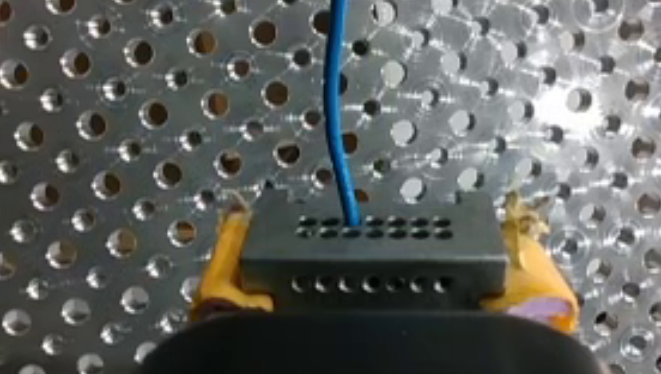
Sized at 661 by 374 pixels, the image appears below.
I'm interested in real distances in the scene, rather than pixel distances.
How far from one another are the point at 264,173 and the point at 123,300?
6.6cm

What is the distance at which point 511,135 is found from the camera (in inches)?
9.63

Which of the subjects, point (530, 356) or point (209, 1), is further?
point (209, 1)

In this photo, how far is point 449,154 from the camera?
24.5 cm

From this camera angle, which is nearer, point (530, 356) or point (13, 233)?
point (530, 356)

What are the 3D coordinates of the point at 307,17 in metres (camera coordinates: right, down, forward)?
(-0.007, -0.055, 0.238)

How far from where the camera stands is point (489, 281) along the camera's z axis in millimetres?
117

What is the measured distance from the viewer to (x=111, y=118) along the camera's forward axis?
0.797ft

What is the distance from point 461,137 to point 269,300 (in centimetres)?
14.1

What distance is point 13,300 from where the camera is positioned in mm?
252

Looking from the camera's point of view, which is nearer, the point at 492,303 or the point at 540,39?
the point at 492,303

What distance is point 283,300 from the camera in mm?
121

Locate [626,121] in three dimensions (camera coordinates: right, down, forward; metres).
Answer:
(0.102, -0.023, 0.244)

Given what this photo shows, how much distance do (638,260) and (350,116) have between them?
11.5cm

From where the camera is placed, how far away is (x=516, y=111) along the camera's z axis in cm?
24.3

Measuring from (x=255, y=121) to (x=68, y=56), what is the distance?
0.205 feet

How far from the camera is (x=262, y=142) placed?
24.4cm
